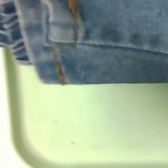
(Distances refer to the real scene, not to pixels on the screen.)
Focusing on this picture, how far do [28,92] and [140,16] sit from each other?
98 mm

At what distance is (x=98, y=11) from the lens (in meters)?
0.254

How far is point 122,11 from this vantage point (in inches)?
10.02

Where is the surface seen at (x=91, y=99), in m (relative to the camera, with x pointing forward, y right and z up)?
(0.297, 0.006, -0.011)

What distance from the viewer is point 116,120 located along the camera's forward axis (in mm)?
301

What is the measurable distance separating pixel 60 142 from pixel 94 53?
83mm

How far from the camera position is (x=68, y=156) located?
1.036 ft

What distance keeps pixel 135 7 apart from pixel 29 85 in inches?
3.71

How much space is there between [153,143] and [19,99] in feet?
0.331

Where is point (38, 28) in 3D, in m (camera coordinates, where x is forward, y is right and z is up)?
(0.256, -0.027, 0.033)

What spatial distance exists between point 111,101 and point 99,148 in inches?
1.51

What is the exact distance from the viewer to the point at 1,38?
0.262 m

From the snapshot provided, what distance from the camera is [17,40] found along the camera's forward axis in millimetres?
261

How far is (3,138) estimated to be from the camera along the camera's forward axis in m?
0.318

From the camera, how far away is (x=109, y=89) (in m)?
0.293

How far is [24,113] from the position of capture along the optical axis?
0.306m

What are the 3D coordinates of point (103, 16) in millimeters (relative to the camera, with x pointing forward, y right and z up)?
(255, 12, 41)
